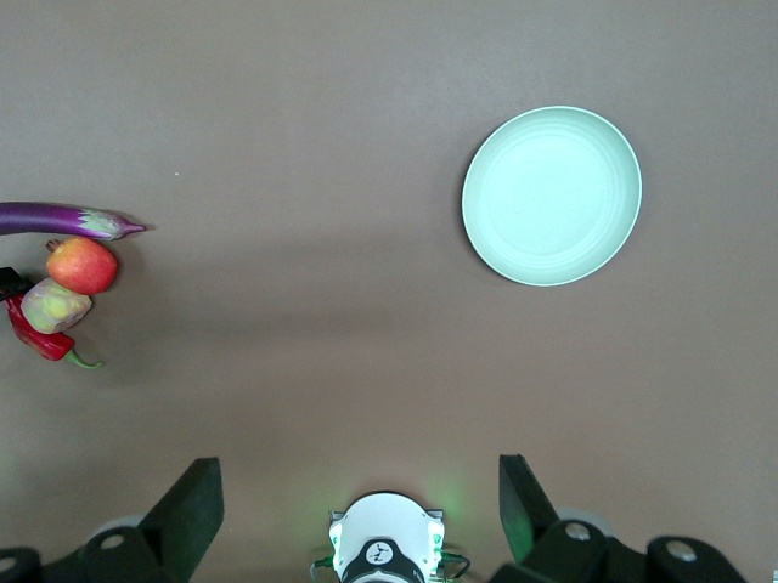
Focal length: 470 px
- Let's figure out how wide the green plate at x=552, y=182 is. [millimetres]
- Looks like 225 millimetres.
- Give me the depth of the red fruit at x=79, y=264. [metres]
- Close to 0.605 metres.
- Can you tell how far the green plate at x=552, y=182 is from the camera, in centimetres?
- The green plate at x=552, y=182 sits about 60.1 centimetres away.
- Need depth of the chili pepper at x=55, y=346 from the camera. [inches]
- Depth: 26.5 inches.
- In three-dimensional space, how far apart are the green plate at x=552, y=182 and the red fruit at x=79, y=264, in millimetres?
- About 619 millimetres apart.
